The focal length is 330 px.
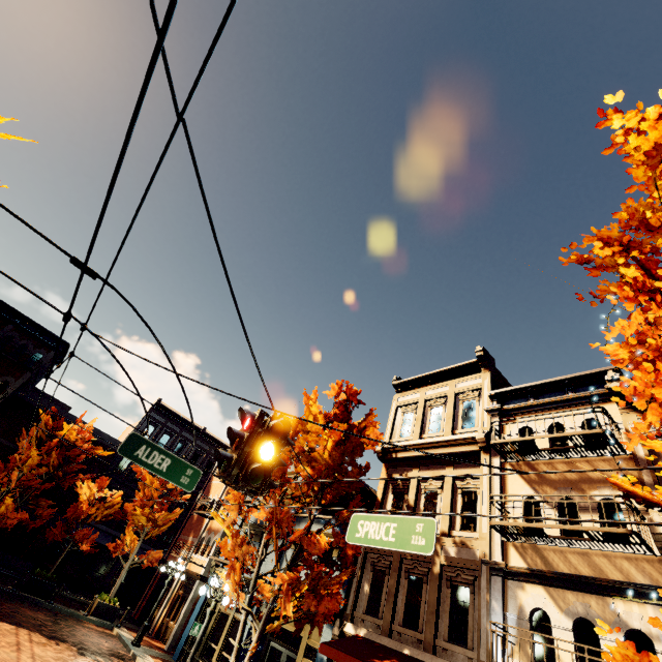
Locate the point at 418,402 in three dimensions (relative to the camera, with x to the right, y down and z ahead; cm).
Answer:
(437, 359, 1655)

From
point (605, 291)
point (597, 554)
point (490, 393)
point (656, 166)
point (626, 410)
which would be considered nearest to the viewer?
point (656, 166)

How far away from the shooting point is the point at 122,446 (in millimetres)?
6453

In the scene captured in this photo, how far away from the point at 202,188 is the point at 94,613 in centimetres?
2475

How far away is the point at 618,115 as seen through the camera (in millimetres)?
4637

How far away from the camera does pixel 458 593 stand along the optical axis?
1002 cm

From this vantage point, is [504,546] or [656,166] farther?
[504,546]

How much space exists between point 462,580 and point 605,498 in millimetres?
4745

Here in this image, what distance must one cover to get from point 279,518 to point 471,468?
726 centimetres

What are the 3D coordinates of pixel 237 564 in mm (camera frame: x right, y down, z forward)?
(-2861, 7129, 10117)

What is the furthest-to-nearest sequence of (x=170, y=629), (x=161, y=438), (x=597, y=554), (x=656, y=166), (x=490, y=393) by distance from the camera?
(x=161, y=438) → (x=170, y=629) → (x=490, y=393) → (x=597, y=554) → (x=656, y=166)

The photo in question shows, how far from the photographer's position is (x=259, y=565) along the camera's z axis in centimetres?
1162

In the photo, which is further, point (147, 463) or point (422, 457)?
point (422, 457)

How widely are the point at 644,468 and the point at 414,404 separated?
1323cm

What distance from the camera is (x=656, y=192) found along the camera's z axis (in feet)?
15.8

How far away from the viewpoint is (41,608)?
1588 centimetres

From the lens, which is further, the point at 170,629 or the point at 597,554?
the point at 170,629

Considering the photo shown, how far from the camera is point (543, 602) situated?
337 inches

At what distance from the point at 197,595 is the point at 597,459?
71.2 feet

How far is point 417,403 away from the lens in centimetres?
1662

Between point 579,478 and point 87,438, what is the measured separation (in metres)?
24.1

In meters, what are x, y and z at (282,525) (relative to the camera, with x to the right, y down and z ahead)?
(-1.60, 6.48, 11.01)

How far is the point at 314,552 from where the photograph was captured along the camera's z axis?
10.1m
